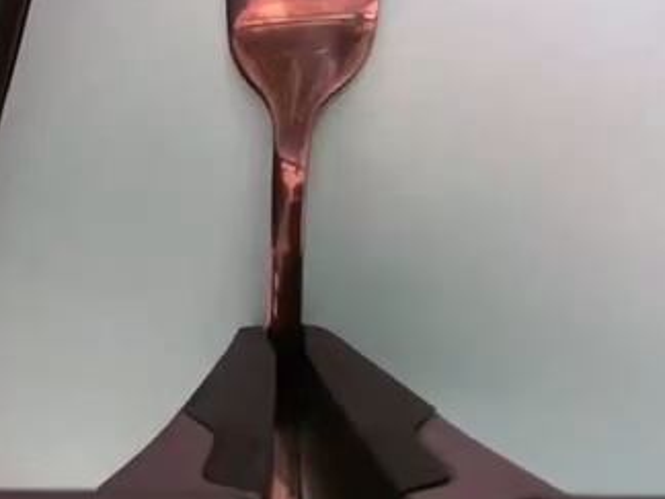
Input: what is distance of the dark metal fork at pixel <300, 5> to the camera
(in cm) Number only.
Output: 10.0
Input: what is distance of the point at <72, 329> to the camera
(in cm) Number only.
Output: 11.3
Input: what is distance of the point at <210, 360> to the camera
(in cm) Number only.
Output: 11.1
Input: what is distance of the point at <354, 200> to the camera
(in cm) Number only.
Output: 10.8
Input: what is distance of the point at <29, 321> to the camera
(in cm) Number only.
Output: 11.4
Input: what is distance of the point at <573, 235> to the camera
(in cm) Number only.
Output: 10.6
